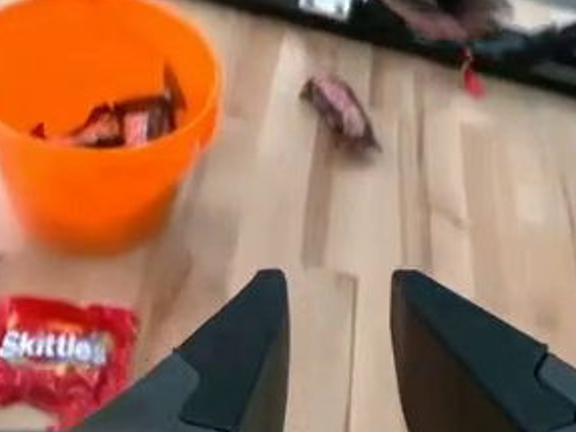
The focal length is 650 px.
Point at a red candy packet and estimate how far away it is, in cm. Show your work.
Pixel: (61, 348)
Endpoints: (50, 414), (66, 302)
Size in the image = √((66 - 50)² + (414 - 302)²) = 113 px
True size ≈ 6.4 cm
Distance = focal length × true size / size in the image = 650 × 6.4 / 113 = 36.8 cm
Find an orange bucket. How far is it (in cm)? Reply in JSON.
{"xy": [73, 49], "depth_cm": 43.7}
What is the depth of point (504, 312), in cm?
46.4
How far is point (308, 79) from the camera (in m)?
0.592
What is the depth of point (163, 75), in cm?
44.7
